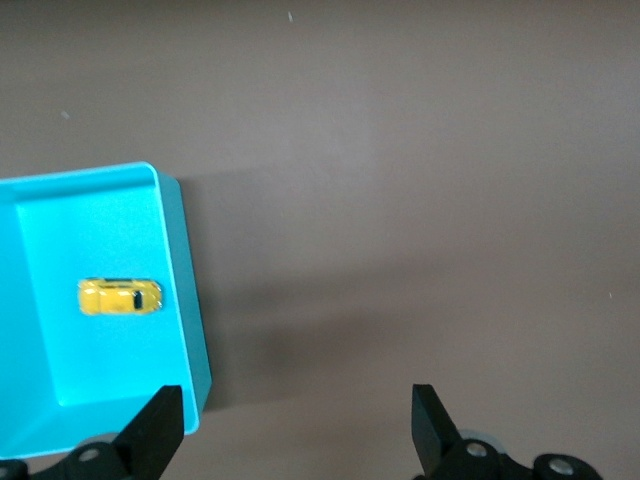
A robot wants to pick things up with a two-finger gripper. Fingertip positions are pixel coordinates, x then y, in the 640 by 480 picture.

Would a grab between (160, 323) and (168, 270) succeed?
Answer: No

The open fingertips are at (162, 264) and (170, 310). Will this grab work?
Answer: No

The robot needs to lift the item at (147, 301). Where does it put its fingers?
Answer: [[115, 269], [123, 316]]

